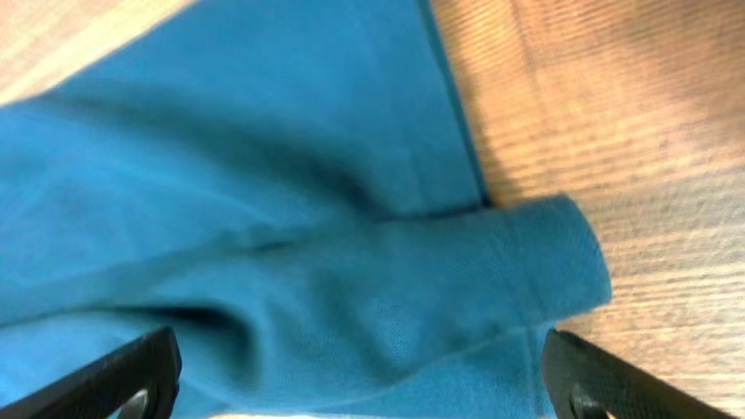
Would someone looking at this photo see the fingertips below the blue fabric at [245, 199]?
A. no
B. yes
B.

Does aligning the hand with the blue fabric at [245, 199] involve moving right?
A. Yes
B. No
B.

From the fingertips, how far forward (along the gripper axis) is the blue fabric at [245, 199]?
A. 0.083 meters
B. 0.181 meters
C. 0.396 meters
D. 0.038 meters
A.

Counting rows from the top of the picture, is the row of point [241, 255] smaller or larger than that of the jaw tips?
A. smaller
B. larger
A.

